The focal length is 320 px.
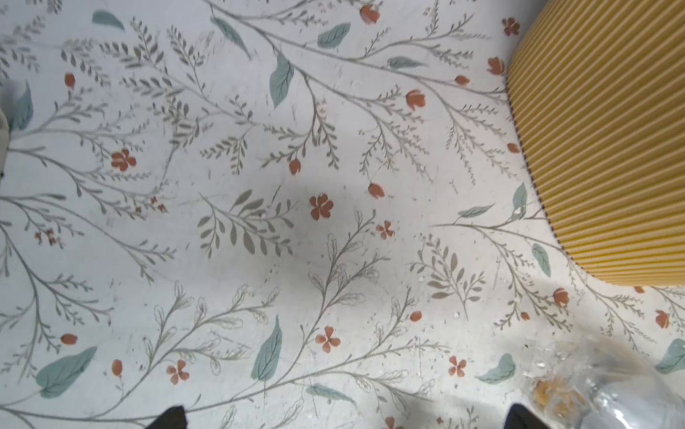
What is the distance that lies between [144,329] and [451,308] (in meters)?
0.19

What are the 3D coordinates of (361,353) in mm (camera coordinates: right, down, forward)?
(12, 80, 192)

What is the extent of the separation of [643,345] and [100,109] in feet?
1.29

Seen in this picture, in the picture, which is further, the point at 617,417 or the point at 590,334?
the point at 590,334

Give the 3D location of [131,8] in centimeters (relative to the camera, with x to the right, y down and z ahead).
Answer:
(-14.8, -13.4, 23.7)

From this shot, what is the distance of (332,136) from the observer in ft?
0.75

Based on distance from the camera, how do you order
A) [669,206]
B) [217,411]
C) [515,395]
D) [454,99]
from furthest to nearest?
[454,99] → [515,395] → [217,411] → [669,206]

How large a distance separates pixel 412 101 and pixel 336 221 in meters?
0.10

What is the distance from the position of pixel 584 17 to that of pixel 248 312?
0.24 metres

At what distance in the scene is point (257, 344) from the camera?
187 mm

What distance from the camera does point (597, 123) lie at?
179mm

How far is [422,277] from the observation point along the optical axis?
8.24 inches

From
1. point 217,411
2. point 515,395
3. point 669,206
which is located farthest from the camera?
point 515,395

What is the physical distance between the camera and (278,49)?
0.24m

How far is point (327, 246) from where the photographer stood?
208 mm

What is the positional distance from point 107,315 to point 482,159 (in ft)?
0.85

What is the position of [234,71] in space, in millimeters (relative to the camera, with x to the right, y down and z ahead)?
(-75, -92, 233)

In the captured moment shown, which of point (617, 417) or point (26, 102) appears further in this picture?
point (26, 102)

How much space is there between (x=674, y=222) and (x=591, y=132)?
2.31 inches

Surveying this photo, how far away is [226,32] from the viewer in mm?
241

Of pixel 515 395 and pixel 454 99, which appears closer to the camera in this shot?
pixel 515 395

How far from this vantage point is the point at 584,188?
0.19 m

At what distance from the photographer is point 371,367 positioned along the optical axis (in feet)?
0.62
